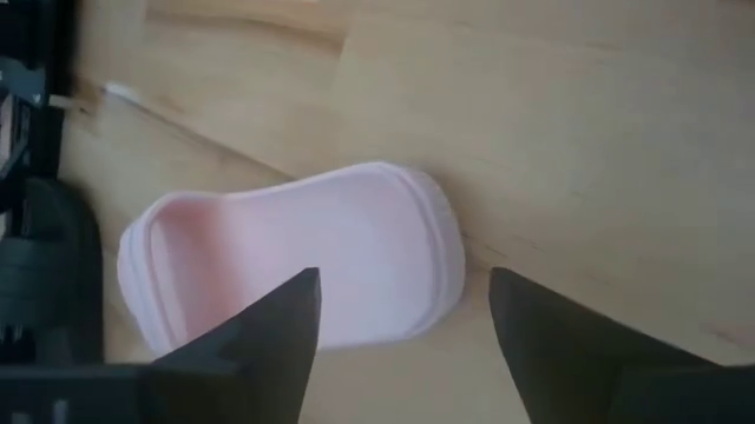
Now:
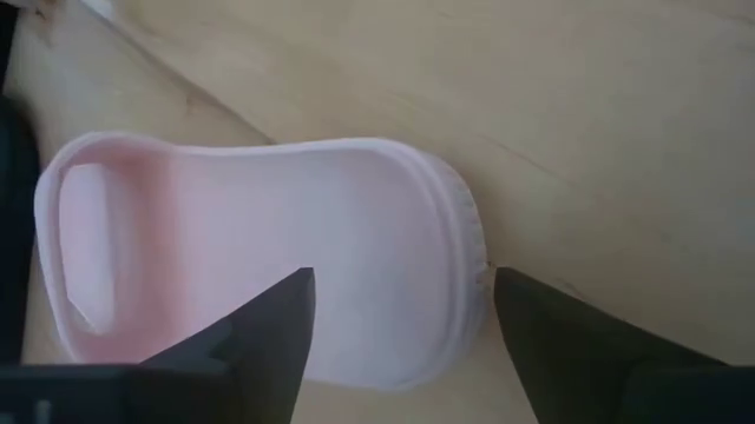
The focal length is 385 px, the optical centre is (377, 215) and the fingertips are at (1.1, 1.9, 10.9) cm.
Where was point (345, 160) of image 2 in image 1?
[349, 184]
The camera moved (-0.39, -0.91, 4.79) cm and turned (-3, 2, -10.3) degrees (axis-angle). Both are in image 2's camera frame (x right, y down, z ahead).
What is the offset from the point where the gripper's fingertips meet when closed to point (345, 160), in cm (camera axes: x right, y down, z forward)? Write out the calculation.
In image 1: (349, 184)
Lens distortion: small
Without the rotation = (349, 184) rotated by (3, -2, 10.3) degrees = (343, 158)
Disparity in x = 343 − 345 = -2 px, too small to triangulate
Depth ≈ 12.5 cm
Right of the camera = (x − centre x) × depth ÷ focal length = (345 − 377) × 12.5 ÷ 385 = -1.0 cm
Down from the camera = (y − centre y) × depth ÷ focal length = (160 − 215) × 12.5 ÷ 385 = -1.8 cm
Offset = (right, down, depth) − fingertips = (-1.0, -1.8, 12.5) − (1.1, 1.9, 10.9) = (-2.1, -3.7, 1.6) cm
Between the fingers? no
